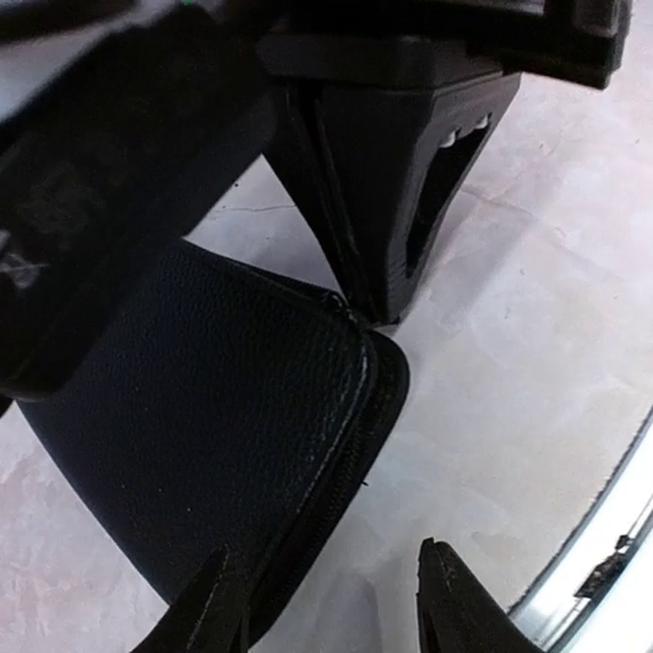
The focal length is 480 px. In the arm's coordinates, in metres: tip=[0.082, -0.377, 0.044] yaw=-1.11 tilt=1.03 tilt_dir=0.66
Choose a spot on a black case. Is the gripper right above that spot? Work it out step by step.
Black case: pixel (225, 418)
Going straight down, the gripper lands at: (375, 570)
Error right in the image ≈ -0.035 m
Error up in the image ≈ 0.043 m
Image right, in the arm's axes = (cos(yaw), sin(yaw)) = (cos(-1.11), sin(-1.11)) = (0.445, -0.896)
Image up, in the arm's axes = (-sin(yaw), cos(yaw)) = (0.896, 0.445)
Move = error right × image right + error up × image up = -0.035 × (0.445, -0.896) + 0.043 × (0.896, 0.445) = (0.023, 0.050) m
Target = tip + move = (0.082, -0.377) + (0.023, 0.050) = (0.105, -0.327) m
Length of the move = √(0.023² + 0.050²) = 0.055 m
Lined up (within 0.02 m)? 0.055 ≥ 0.02, so no
